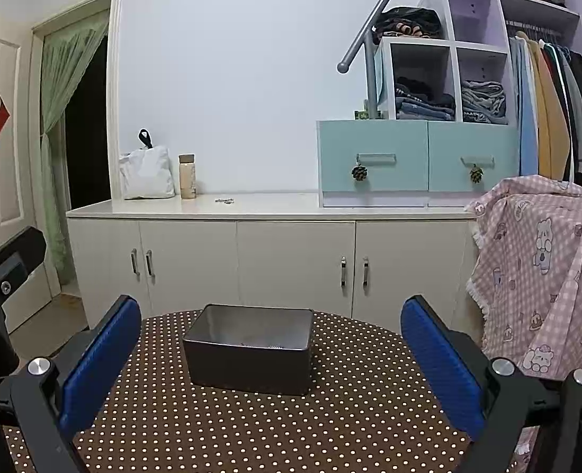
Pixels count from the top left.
Of the spot at <6, 57> and the spot at <122, 328>, the one with the larger depth is the spot at <6, 57>.
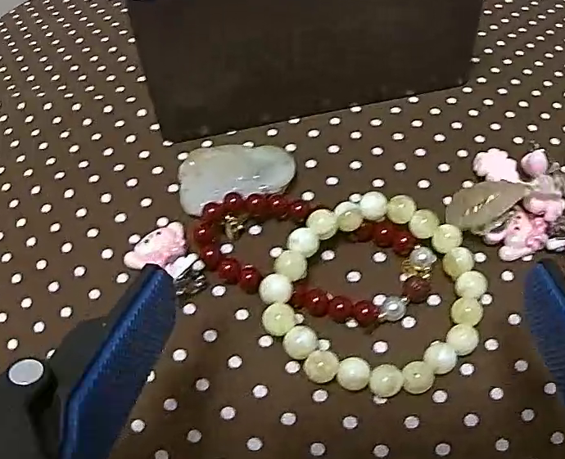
Of the spot at <261, 274> and the spot at <443, 416>, the one with the larger depth is the spot at <261, 274>.
